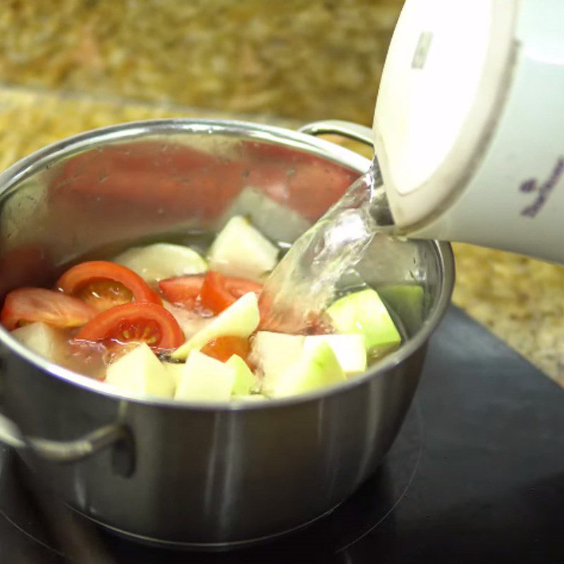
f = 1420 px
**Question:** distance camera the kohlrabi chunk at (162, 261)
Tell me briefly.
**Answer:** Maybe 782 millimetres.

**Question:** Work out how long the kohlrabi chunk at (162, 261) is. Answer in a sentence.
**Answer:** I'd say 51 millimetres.

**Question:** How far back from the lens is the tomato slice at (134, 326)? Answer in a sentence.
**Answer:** Its depth is about 700 millimetres.

